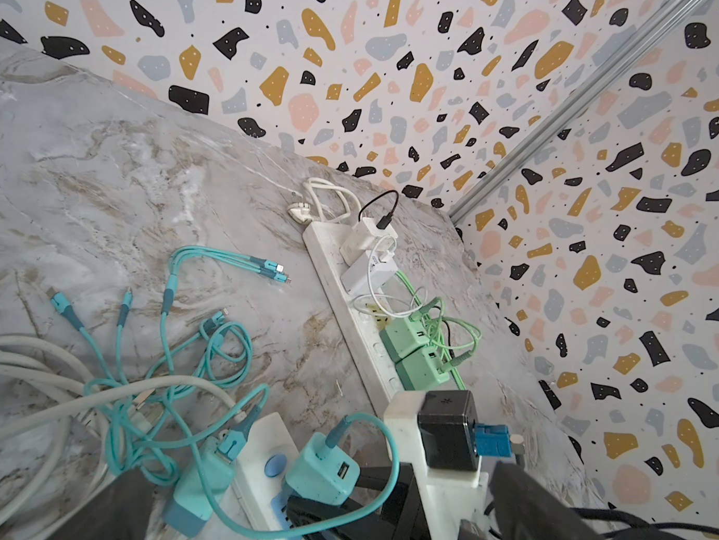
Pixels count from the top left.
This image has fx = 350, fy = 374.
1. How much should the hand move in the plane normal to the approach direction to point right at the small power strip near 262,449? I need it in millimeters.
Left: 48 millimeters, down: 145 millimeters
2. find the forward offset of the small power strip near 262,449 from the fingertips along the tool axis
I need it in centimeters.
Around 13.0 centimeters
